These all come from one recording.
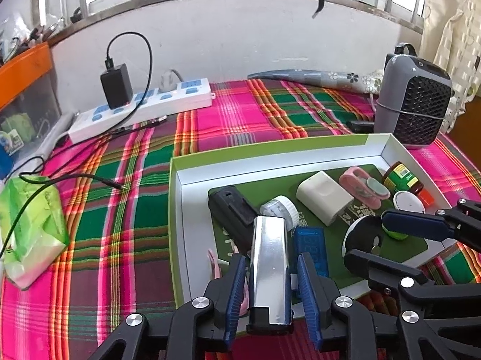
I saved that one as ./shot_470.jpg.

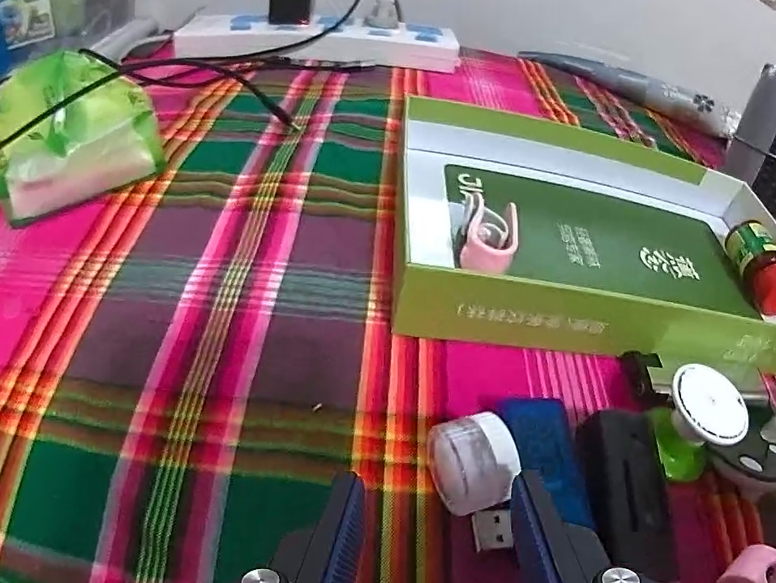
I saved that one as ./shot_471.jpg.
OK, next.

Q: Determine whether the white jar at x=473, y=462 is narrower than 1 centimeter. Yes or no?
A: No
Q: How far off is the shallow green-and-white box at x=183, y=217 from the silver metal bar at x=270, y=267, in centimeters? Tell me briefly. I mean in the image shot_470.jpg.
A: That's roughly 9.8 centimeters.
